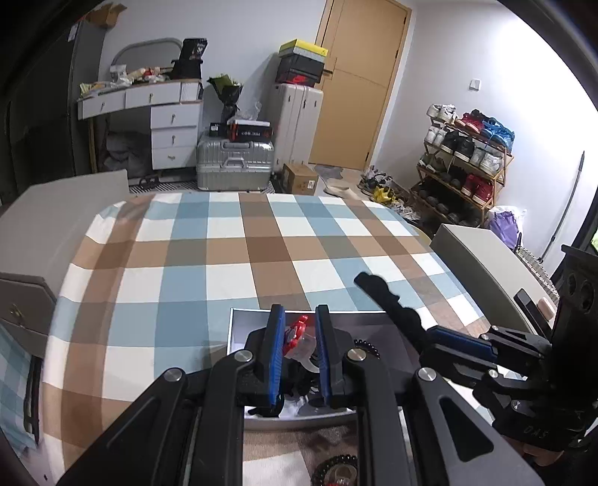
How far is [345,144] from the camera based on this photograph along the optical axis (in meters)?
2.15

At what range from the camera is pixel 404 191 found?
1921 mm

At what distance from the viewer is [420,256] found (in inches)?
17.39

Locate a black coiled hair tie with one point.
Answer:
(364, 346)

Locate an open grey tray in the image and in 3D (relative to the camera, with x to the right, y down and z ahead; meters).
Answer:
(239, 329), at (-0.056, 0.070, 0.206)

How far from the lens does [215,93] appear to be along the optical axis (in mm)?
1395

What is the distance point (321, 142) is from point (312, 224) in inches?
76.61

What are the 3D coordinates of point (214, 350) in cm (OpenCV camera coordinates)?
(-8.9, 10.0, 21.5)

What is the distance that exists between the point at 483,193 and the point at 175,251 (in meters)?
1.55

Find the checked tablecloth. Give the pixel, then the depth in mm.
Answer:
(209, 262), 312 mm

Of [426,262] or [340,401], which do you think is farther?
[426,262]

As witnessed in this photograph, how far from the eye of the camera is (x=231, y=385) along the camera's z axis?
6.2 centimetres

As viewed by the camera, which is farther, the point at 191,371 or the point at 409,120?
the point at 409,120

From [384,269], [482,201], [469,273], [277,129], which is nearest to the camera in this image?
[384,269]

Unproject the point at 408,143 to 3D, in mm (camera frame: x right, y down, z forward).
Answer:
(1051, -1075, 1847)

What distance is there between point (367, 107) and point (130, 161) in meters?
2.19

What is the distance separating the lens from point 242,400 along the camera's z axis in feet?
0.21

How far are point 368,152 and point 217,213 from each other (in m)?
2.32

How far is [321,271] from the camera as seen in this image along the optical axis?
345 millimetres

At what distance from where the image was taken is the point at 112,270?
252 mm
